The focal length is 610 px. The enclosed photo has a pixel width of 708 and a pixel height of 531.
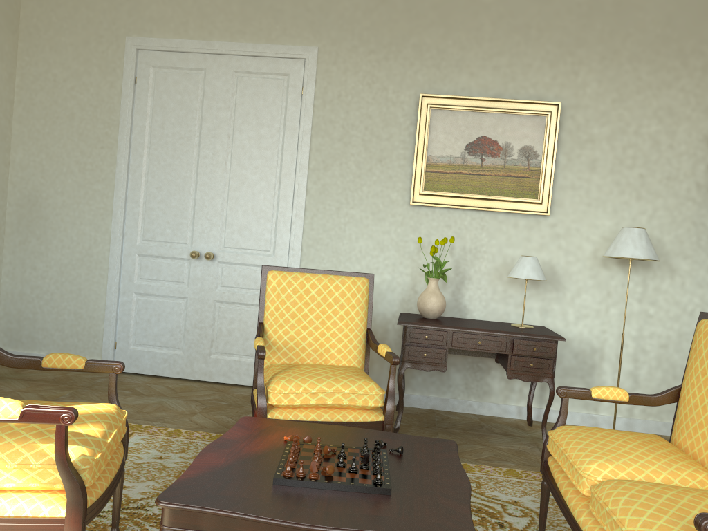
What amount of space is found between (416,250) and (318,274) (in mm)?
1543

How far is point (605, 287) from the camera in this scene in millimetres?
4772

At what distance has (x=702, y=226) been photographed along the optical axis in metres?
4.69

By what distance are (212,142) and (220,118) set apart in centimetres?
21

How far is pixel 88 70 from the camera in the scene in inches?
203

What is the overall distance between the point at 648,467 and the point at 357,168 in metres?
3.33

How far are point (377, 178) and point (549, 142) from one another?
4.47ft

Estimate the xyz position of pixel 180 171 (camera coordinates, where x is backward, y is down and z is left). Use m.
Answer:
(-5.10, -0.79, 1.45)

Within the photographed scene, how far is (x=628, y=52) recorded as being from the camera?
4719 mm

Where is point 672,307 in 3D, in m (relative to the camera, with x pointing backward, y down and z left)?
(-4.72, 0.32, -2.45)

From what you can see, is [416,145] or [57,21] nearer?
[416,145]

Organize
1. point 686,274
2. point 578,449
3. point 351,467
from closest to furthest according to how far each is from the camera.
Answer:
point 351,467
point 578,449
point 686,274

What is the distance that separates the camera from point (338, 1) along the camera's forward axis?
4932mm

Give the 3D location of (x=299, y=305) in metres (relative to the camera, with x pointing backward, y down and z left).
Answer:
(-3.48, 0.23, 0.31)

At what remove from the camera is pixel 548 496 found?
105 inches

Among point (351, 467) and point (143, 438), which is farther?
point (143, 438)

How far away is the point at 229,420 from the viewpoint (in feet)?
13.5

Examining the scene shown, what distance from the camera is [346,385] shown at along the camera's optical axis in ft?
9.95

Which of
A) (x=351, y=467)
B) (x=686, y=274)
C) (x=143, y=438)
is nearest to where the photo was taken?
(x=351, y=467)

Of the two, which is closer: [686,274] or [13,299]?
[686,274]

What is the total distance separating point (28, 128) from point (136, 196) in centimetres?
111

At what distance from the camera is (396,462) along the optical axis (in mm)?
2147

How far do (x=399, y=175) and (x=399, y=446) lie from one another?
9.89 ft
